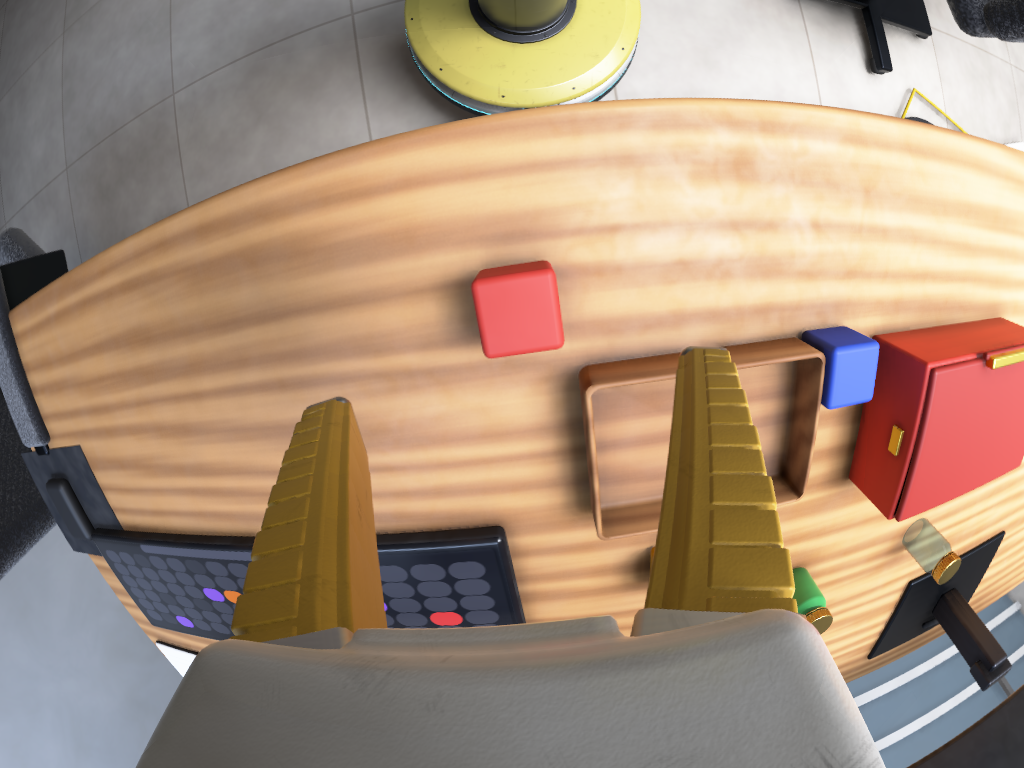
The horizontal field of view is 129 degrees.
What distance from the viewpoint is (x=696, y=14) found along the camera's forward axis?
0.810 meters

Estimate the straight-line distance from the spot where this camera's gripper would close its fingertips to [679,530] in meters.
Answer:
0.100

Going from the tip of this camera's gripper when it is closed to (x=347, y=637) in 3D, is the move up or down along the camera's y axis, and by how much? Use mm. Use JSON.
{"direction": "down", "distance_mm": 31}

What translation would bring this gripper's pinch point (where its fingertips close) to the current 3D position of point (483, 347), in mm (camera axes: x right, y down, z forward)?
(-22, -34, 158)

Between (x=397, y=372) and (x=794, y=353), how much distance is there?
0.348 metres

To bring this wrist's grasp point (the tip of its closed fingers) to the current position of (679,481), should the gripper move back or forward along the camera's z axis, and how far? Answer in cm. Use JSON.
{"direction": "back", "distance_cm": 8.0}

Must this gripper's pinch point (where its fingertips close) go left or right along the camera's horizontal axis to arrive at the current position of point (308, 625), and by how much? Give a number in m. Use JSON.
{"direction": "left", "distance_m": 0.035}

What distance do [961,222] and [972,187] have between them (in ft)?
0.168

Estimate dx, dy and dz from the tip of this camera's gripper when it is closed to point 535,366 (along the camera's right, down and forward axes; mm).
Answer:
(19, -23, 223)

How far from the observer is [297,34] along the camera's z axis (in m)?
0.842

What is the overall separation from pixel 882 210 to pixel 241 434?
702 mm

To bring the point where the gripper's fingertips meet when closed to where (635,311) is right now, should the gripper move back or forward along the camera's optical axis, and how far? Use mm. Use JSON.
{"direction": "forward", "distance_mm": 203}

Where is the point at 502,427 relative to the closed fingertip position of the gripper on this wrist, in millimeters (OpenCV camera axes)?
(-10, 32, 246)

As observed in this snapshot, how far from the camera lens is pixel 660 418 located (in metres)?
0.402

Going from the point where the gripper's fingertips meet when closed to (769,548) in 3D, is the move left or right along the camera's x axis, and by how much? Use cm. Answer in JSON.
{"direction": "right", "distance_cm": 4.1}

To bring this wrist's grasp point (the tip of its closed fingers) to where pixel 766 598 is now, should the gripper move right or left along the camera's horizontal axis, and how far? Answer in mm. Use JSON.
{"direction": "right", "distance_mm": 36}

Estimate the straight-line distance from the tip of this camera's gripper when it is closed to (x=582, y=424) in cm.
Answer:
25.3

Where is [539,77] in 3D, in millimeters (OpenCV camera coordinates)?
(49, -547, 683)

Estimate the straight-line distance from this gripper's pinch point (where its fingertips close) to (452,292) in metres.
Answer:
0.223

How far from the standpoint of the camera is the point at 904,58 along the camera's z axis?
2.496 ft
